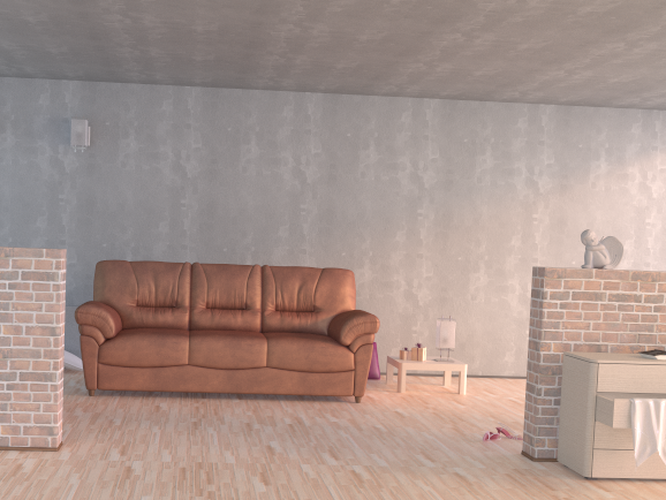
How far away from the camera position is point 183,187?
892 centimetres

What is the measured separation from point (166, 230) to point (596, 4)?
4.48m

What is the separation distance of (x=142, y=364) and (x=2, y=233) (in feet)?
7.76

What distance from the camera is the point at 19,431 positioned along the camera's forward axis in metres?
5.19

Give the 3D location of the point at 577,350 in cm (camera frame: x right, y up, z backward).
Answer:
(132, -55, -560)

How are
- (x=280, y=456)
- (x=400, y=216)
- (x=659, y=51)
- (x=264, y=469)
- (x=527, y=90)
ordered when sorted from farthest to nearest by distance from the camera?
1. (x=400, y=216)
2. (x=527, y=90)
3. (x=659, y=51)
4. (x=280, y=456)
5. (x=264, y=469)

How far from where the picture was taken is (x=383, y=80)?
8296 mm

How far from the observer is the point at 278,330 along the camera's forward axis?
7.89m

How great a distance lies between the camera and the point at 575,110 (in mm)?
9401

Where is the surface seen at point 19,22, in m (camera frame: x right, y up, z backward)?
(-1.99, 1.44, -6.49)

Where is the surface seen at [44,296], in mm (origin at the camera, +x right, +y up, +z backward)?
(-1493, -240, -5207)

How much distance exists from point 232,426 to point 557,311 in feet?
6.76

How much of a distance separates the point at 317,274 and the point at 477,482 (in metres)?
3.38

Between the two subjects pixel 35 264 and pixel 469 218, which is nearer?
pixel 35 264

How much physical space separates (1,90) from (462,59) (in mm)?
3979

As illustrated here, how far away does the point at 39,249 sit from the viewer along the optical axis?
17.1 feet

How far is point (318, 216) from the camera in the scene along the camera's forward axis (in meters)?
9.09

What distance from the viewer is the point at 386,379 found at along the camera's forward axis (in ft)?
28.0

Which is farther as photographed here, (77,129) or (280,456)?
(77,129)

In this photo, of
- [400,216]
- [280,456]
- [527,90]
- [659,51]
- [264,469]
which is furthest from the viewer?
[400,216]

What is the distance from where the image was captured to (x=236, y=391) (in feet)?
23.8

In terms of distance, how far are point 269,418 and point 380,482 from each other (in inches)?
70.1

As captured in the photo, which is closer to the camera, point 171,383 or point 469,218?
point 171,383
